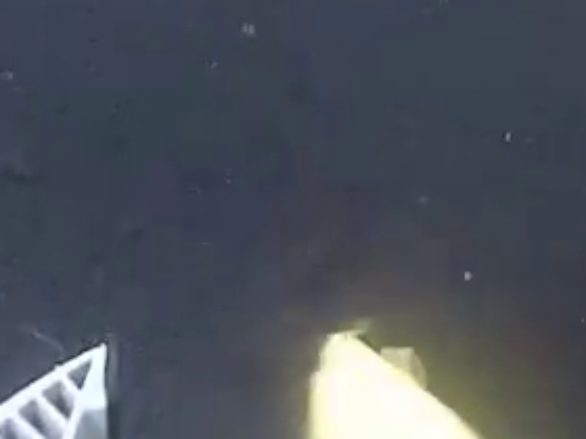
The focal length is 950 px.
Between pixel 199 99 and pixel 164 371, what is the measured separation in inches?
3.30

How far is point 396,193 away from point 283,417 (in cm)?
7.0

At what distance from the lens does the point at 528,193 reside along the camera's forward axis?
0.249 meters

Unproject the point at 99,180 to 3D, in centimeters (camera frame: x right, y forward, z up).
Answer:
(-4.9, 24.1, 1.0)

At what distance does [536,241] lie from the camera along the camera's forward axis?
24.0 cm

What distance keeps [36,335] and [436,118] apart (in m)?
0.122

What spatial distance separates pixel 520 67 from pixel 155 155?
10.7cm

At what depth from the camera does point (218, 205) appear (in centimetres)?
23.9

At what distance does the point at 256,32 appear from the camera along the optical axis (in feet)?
0.913

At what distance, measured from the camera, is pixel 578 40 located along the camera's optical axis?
0.938 ft

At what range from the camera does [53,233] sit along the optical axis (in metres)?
0.230

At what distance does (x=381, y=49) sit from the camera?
10.95 inches

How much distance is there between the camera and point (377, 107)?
0.264 meters

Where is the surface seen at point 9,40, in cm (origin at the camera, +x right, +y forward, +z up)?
(-8.1, 26.9, 5.1)

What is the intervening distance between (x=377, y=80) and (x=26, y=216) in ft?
0.342

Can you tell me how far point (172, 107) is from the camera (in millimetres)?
258

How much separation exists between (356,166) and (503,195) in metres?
0.038

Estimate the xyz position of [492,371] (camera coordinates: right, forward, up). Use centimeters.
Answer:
(4.4, 21.6, -3.4)
